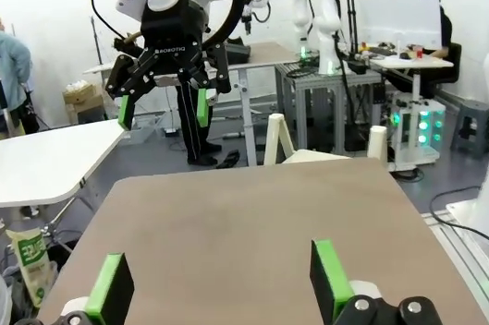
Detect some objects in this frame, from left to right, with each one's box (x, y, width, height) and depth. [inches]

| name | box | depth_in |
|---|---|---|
| green and white bag | [6, 229, 50, 78] | 60.1 |
| cardboard box | [63, 85, 33, 19] | 137.8 |
| cardboard box | [66, 94, 38, 31] | 144.0 |
| white folding table | [83, 42, 214, 124] | 93.0 |
| wooden chair | [263, 114, 124, 53] | 47.3 |
| metal frame table | [276, 64, 105, 90] | 83.3 |
| white folding table | [370, 55, 84, 106] | 77.9 |

